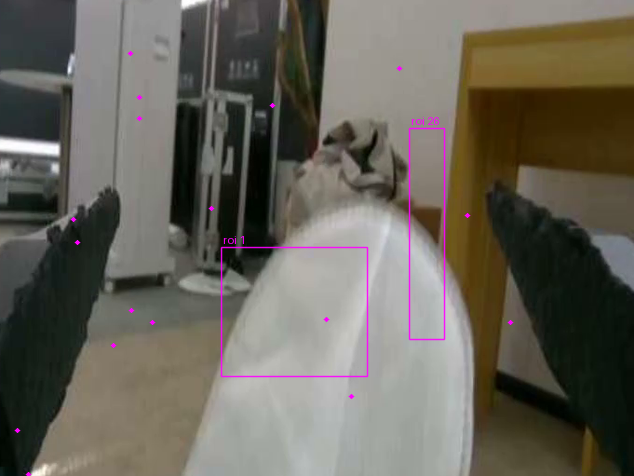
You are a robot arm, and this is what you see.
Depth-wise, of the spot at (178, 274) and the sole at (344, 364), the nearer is the sole at (344, 364).
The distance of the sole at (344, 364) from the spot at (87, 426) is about 106 centimetres.
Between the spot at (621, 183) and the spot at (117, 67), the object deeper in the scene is the spot at (117, 67).
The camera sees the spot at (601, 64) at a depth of 99 centimetres.
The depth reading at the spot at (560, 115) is 132 centimetres.
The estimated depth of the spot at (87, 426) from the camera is 102 centimetres.
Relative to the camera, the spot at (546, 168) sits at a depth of 147 centimetres.
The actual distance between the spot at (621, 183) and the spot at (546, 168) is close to 19 centimetres.
